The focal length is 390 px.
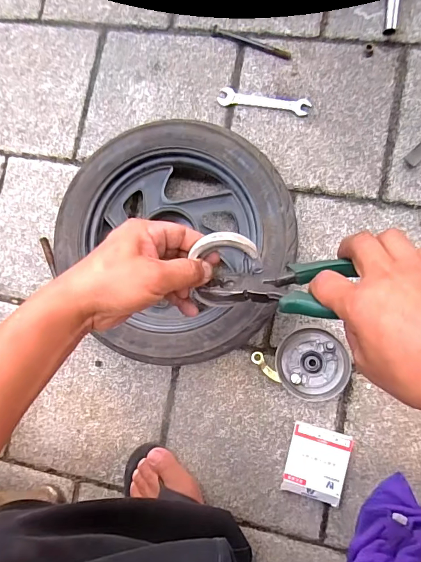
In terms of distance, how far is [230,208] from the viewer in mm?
569

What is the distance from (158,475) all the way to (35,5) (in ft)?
2.65

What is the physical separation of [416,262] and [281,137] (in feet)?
1.26

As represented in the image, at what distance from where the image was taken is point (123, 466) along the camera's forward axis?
599mm

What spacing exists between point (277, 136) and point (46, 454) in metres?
0.62

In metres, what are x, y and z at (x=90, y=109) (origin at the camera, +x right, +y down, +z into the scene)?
(-0.202, -0.288, 0.654)

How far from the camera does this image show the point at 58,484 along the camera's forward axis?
23.85 inches

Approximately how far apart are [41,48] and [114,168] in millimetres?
305

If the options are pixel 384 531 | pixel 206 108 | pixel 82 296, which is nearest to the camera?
pixel 82 296

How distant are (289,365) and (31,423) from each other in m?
0.42

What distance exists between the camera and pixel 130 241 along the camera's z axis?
0.34 metres

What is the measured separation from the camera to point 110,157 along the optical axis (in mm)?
561

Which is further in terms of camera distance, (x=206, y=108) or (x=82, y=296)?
(x=206, y=108)

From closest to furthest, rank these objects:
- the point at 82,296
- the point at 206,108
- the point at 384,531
the point at 82,296, the point at 384,531, the point at 206,108

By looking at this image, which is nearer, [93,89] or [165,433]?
[165,433]

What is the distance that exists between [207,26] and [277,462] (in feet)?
2.26

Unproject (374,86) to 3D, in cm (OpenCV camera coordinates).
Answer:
(24.8, -29.4, 58.6)

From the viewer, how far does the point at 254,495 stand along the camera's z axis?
0.57 metres

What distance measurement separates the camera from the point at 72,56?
2.189 ft

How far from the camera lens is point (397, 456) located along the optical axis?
1.787 ft

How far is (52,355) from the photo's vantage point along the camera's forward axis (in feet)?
1.05

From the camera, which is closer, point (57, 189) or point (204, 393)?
point (204, 393)

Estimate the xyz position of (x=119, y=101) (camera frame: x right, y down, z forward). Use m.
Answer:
(-0.152, -0.300, 0.648)
